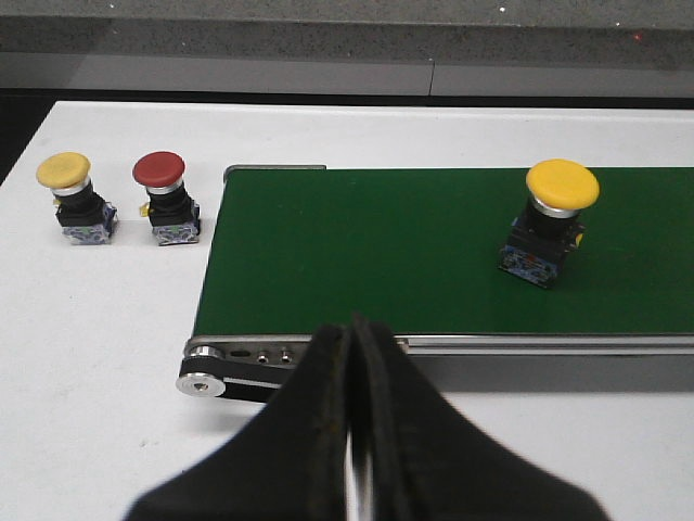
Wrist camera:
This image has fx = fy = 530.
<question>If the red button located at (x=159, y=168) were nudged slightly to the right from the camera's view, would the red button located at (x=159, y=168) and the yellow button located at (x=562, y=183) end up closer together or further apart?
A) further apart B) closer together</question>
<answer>B)</answer>
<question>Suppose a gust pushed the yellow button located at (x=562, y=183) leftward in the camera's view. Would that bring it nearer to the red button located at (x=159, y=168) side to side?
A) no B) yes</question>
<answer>B)</answer>
